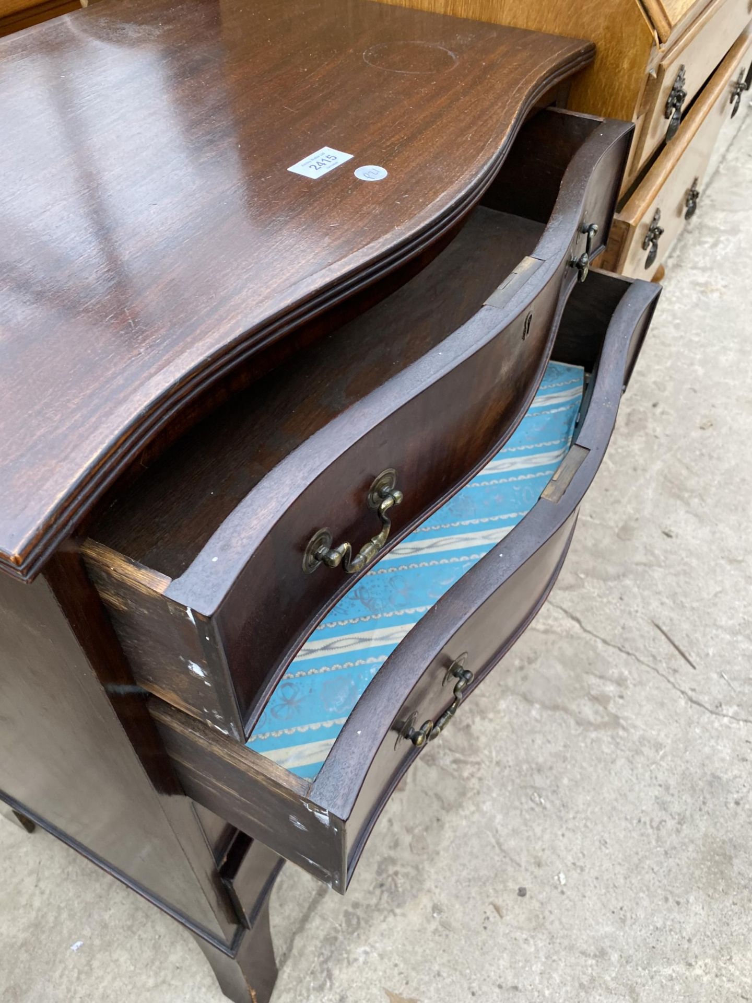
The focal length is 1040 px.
The physical length of the white auction label at <320, 163> comes to roughly 60 millimetres.
The camera is separated from the white auction label at <320, 163> by 955 millimetres.
